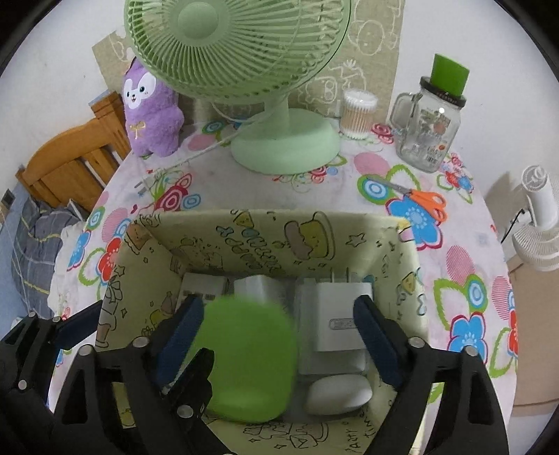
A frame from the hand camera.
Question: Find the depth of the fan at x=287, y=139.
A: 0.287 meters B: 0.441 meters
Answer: A

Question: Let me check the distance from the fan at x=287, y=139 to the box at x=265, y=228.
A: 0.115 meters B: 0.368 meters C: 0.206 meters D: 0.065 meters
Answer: C

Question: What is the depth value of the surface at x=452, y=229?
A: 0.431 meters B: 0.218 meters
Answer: B

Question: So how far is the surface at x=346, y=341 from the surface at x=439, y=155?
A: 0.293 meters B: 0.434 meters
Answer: A

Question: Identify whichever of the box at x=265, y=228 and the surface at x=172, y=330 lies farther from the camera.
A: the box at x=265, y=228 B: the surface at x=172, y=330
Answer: A

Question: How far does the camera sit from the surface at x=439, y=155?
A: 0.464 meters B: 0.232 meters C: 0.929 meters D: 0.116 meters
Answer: B

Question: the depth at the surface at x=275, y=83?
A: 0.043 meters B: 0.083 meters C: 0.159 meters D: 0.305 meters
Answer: C

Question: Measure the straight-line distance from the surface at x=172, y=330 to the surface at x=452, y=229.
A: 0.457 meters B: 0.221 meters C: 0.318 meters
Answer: C

